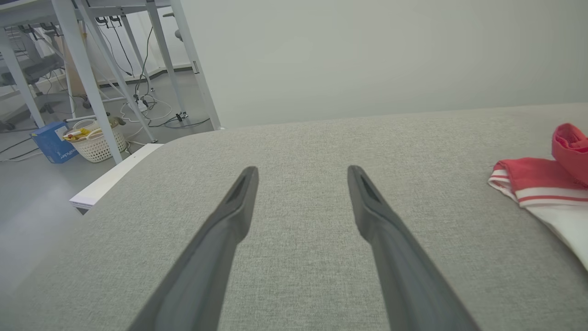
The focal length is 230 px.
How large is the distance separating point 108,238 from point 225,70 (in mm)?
519

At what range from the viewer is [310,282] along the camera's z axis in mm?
187

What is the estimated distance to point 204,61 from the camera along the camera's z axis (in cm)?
63.5

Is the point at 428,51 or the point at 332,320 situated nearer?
the point at 332,320

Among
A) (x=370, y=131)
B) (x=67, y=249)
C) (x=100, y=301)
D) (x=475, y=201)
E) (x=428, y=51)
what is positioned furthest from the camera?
(x=428, y=51)

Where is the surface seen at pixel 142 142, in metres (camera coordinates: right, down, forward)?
(-0.909, -0.085, 1.319)

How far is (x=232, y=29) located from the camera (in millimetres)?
577

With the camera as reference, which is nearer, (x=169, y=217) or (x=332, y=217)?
(x=332, y=217)

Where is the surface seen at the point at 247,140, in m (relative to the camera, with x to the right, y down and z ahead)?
(-0.085, -0.029, 0.405)

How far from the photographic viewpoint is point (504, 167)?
0.802 ft

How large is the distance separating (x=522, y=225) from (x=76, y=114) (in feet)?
9.305

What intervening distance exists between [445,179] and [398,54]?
435 millimetres

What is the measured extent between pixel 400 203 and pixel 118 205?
36.8 cm

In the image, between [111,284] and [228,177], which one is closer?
[111,284]

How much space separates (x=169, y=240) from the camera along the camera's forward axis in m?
0.241

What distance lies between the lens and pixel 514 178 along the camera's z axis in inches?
9.03

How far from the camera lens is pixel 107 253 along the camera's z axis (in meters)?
0.237

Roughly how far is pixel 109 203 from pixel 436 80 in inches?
29.73

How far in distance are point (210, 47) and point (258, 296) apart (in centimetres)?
62.8

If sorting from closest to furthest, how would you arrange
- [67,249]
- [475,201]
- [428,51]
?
[475,201]
[67,249]
[428,51]

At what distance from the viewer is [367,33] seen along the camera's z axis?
1.806ft

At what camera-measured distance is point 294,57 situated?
60.0 cm

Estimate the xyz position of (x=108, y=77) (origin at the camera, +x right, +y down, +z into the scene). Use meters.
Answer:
(-2.012, -0.857, 2.346)
